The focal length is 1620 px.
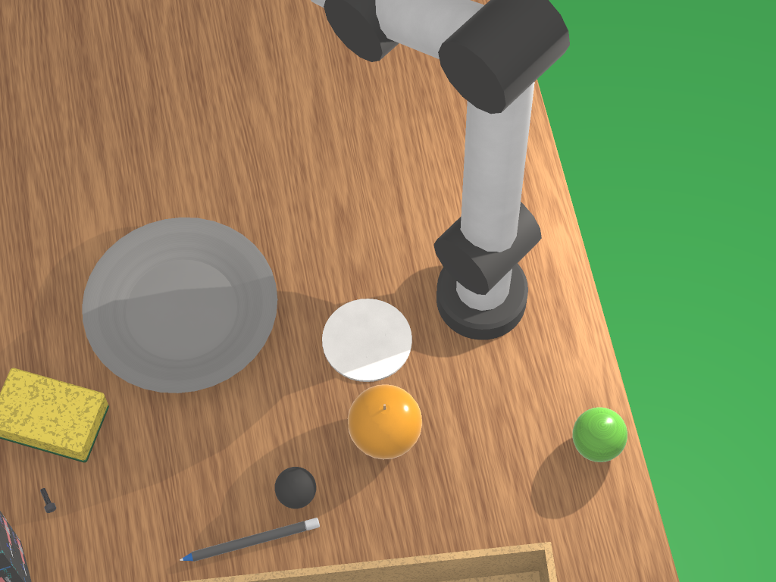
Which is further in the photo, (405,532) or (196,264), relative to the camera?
(196,264)

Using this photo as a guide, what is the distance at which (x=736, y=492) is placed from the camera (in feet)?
8.117

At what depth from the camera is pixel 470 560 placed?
1.586m

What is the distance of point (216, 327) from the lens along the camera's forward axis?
5.794 feet

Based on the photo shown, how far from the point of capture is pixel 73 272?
1801 mm

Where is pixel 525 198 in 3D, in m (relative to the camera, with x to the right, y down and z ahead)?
(0.156, -0.104, 1.841)

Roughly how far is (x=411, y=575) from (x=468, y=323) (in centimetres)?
28.4

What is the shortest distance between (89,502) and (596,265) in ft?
3.906

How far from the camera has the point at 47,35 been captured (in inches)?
76.46

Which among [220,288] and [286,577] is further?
[220,288]

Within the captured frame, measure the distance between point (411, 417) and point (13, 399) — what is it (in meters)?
0.418

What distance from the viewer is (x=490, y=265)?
162.0cm

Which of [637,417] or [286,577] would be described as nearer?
[286,577]

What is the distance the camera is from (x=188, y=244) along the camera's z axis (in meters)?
1.805

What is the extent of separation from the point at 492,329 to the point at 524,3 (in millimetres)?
488

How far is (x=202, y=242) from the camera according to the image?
180.4cm

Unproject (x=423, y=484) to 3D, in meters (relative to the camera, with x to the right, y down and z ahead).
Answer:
(0.037, 0.201, 1.690)

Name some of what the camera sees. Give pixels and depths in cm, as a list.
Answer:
- ball [599, 434]: 165.6 cm
- sponge [51, 414]: 168.9 cm
